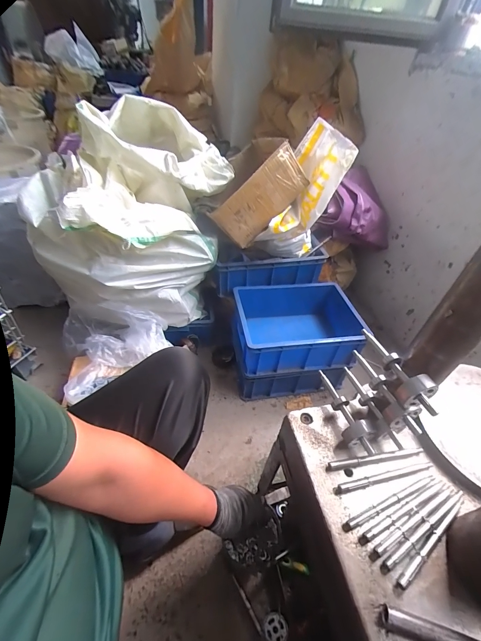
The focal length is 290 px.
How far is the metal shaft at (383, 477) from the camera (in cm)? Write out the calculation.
Edges: (333, 491), (432, 464)
Real span: about 15.6 cm
Apparent span = sqrt((432 - 333)^2 + (491 - 464)^2) = 103 px
Distance from the camera = focal length * real span / apparent span = 290 * 15.6 / 103 = 43.9 cm
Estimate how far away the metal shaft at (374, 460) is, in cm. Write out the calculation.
Edges: (325, 467), (422, 451)
Real span: about 15.7 cm
Apparent span = sqrt((422 - 325)^2 + (467 - 451)^2) = 98 px
Distance from the camera = focal length * real span / apparent span = 290 * 15.7 / 98 = 46.5 cm
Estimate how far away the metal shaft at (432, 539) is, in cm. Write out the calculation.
Edges: (461, 494), (399, 588)
Real span: about 15.1 cm
Apparent span = sqrt((461 - 399)^2 + (588 - 494)^2) = 113 px
Distance from the camera = focal length * real span / apparent span = 290 * 15.1 / 113 = 38.8 cm
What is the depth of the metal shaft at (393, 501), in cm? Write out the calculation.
Edges: (342, 530), (432, 479)
Real span: about 15.0 cm
Apparent span = sqrt((432 - 342)^2 + (530 - 479)^2) = 103 px
Distance from the camera = focal length * real span / apparent span = 290 * 15.0 / 103 = 42.2 cm
